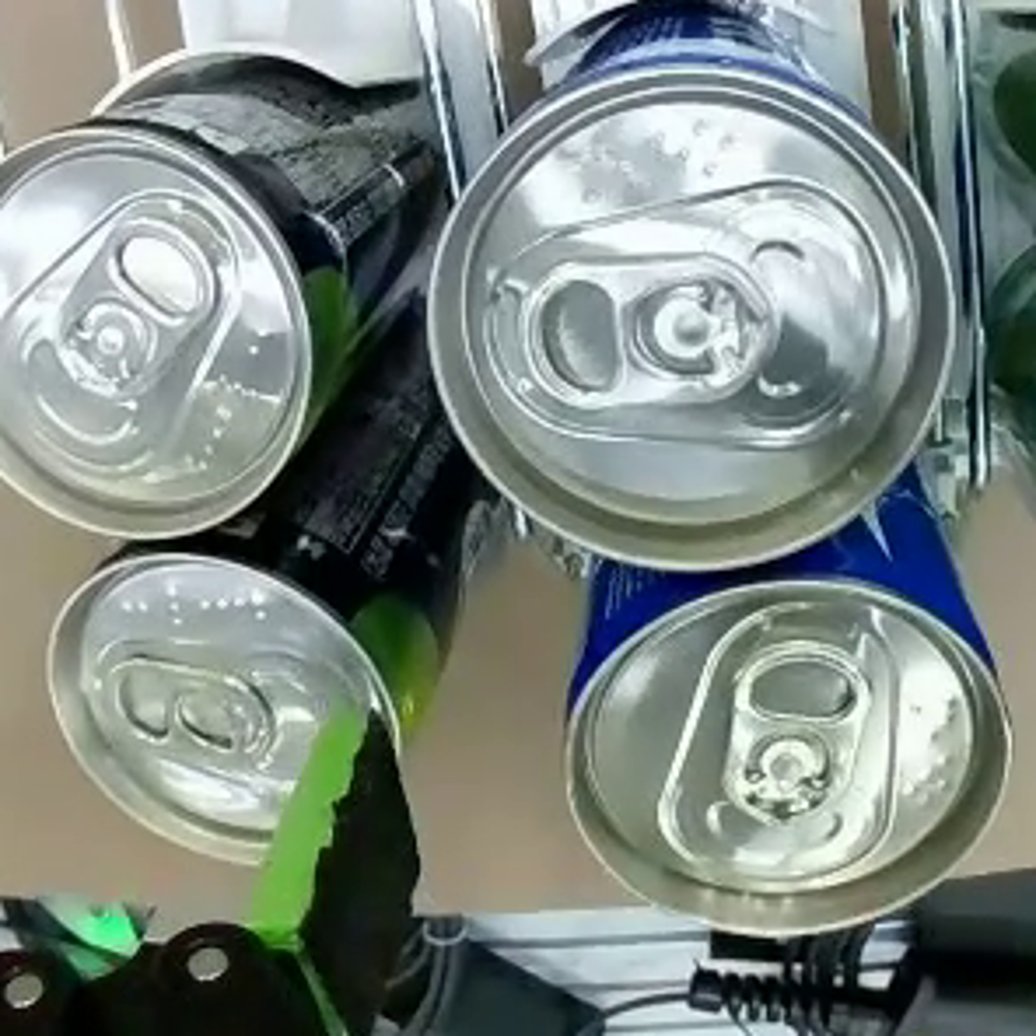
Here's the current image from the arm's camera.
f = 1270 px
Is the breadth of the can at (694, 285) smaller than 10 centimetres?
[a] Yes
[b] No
[a] Yes
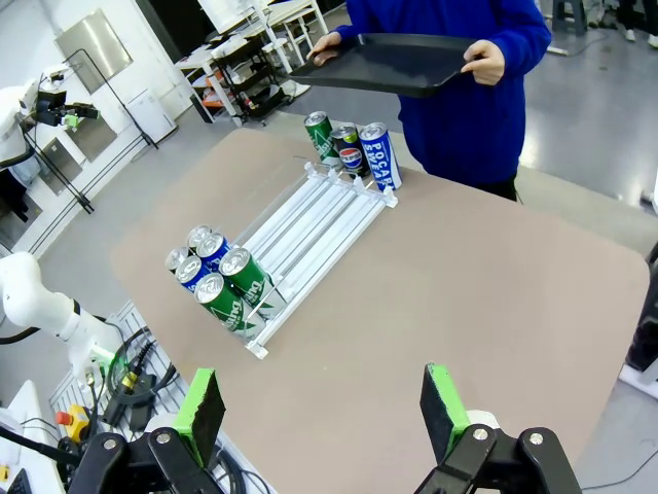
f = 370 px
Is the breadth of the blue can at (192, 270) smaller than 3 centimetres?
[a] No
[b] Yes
[a] No
